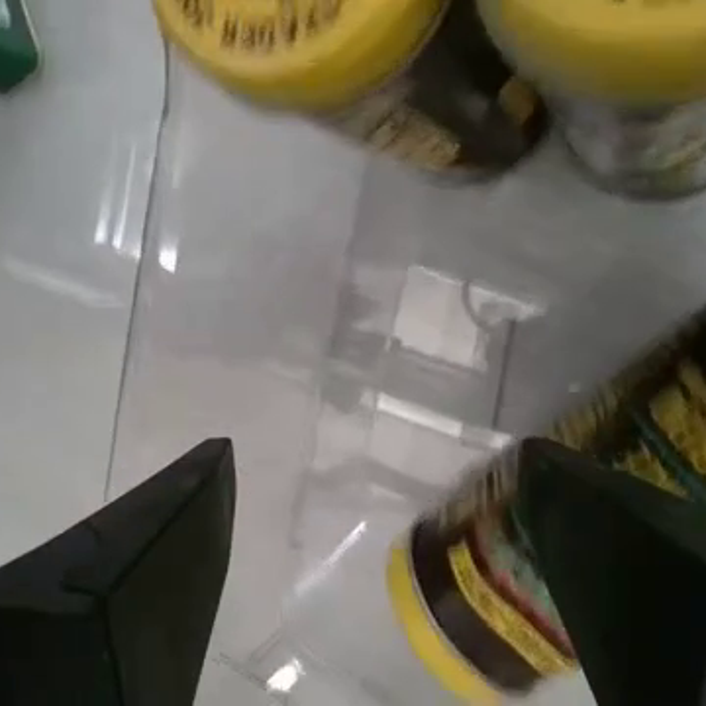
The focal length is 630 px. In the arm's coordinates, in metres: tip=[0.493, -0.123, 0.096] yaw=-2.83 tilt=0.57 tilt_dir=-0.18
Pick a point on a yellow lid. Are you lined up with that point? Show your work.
Yellow lid: pixel (302, 51)
Spot straight below the gripper: (515, 387)
Offset right in the picture ≈ -0.005 m
Offset up in the picture ≈ 0.064 m
Picture right, in the arm's axes = (cos(yaw), sin(yaw)) = (cos(-2.83), sin(-2.83)) = (-0.952, -0.307)
Picture up, in the arm's axes = (-sin(yaw), cos(yaw)) = (0.307, -0.952)
Move = offset right × picture right + offset up × picture up = -0.005 × (-0.952, -0.307) + 0.064 × (0.307, -0.952) = (0.024, -0.059) m
New position = tip + move = (0.493, -0.123) + (0.024, -0.059) = (0.517, -0.182) m
Length of the move = √(0.024² + (-0.059)²) = 0.064 m
Lined up (within 0.02 m)? 0.064 ≥ 0.02, so no
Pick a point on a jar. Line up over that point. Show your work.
Jar: pixel (385, 67)
Spot straight below the gripper: (515, 387)
Offset right in the picture ≈ 0.005 m, ignoring height (the point only appears left of the landing spot because of the viewpoint)
Offset up in the picture ≈ 0.061 m
Picture right, in the arm's axes = (cos(yaw), sin(yaw)) = (cos(-2.83), sin(-2.83)) = (-0.952, -0.307)
Picture up, in the arm's axes = (-sin(yaw), cos(yaw)) = (0.307, -0.952)
Move = offset right × picture right + offset up × picture up = 0.005 × (-0.952, -0.307) + 0.061 × (0.307, -0.952) = (0.014, -0.060) m
New position = tip + move = (0.493, -0.123) + (0.014, -0.060) = (0.507, -0.183) m
Length of the move = √(0.014² + (-0.060)²) = 0.062 m
Lined up to begin with (within 0.02 m)? 0.062 ≥ 0.02, so no
